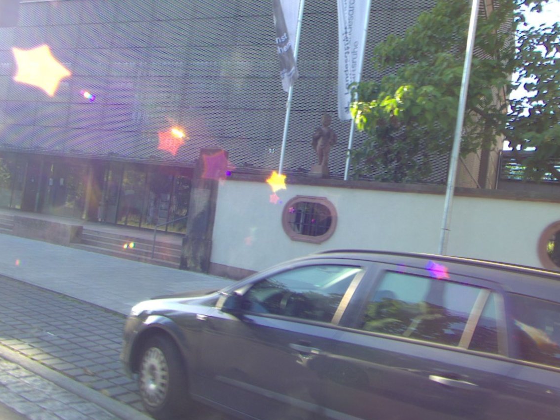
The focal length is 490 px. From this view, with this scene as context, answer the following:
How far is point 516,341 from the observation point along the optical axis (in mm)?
2528

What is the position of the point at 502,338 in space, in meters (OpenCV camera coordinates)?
(1.19, 0.66, 2.48)

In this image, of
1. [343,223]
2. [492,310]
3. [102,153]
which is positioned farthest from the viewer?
[102,153]

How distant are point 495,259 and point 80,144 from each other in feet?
61.7

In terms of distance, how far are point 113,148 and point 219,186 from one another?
10359mm

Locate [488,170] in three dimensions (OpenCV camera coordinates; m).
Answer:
(10.85, -1.98, 24.55)

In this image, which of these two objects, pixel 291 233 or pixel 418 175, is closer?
pixel 291 233

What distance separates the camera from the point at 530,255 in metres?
7.85

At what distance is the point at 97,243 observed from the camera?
15.7 m

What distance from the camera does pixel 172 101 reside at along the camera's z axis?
20057 millimetres

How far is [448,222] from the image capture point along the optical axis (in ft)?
27.8

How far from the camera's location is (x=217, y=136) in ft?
62.2

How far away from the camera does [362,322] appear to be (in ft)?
9.68

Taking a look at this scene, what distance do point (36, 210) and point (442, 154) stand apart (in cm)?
1929

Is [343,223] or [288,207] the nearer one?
[343,223]

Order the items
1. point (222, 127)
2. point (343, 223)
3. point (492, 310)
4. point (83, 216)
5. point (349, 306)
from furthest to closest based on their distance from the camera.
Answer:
1. point (83, 216)
2. point (222, 127)
3. point (343, 223)
4. point (349, 306)
5. point (492, 310)

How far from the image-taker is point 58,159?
24894 millimetres

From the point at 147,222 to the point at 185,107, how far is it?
16.8ft

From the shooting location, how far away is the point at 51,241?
15929mm

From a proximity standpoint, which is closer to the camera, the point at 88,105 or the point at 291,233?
the point at 291,233

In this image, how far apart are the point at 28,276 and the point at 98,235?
21.2 ft

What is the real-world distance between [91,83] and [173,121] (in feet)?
15.9

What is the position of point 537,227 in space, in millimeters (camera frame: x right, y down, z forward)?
(4347, 276, 7846)
